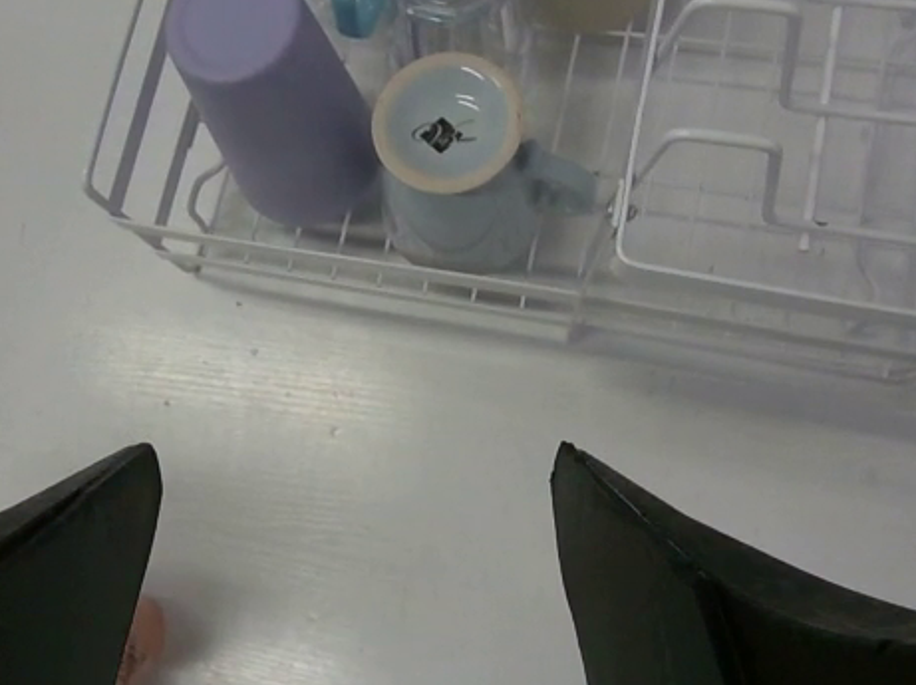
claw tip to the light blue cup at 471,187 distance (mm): 208
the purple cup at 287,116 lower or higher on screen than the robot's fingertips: higher
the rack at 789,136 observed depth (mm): 451
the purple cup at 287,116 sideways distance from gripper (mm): left: 37
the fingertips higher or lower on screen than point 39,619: higher
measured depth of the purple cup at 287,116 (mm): 345
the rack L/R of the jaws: right
